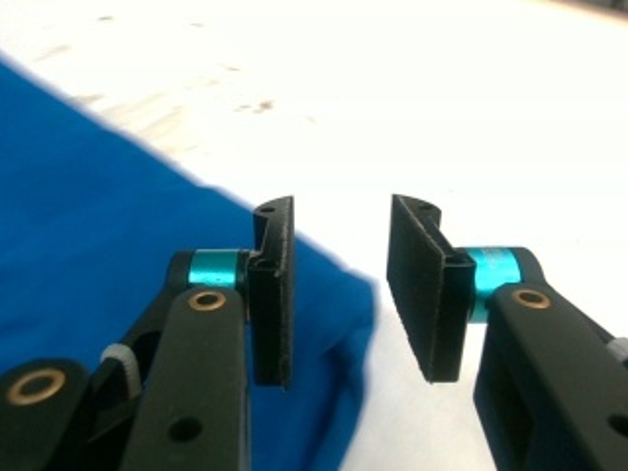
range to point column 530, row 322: 0.065 m.
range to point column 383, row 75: 0.303 m.
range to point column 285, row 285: 0.080 m.
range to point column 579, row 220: 0.225 m.
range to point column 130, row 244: 0.196 m.
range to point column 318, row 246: 0.202 m.
